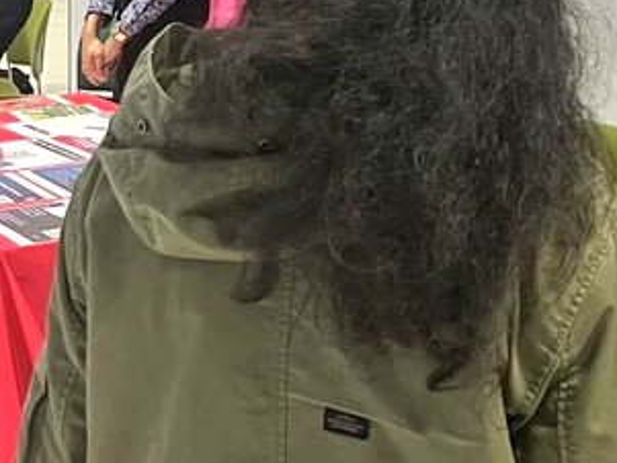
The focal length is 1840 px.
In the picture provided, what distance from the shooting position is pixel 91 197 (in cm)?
139

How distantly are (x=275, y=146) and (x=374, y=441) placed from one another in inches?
8.6

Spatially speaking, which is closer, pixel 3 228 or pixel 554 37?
pixel 554 37

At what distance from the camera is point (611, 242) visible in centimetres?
132

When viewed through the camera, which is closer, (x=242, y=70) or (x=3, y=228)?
(x=242, y=70)

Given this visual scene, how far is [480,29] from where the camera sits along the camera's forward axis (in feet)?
4.06

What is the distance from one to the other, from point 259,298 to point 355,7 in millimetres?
214

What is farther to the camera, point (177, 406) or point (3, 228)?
point (3, 228)

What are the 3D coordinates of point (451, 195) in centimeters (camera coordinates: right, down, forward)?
(9, -2, 122)

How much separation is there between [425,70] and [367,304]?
161 mm

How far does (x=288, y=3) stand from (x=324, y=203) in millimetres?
138

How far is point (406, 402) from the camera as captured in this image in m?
1.28

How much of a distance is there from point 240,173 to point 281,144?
36 mm

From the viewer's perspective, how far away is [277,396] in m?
1.31

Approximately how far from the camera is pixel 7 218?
3.42 meters

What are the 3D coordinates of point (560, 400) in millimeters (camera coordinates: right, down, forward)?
(179, 121, 1312)

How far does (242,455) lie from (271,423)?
0.03 meters

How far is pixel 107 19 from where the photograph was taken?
16.7ft

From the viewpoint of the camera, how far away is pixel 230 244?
1.27 m

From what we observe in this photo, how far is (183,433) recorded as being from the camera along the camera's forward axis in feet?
4.41

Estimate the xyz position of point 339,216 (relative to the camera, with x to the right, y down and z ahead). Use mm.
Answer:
(20, -10, 1224)
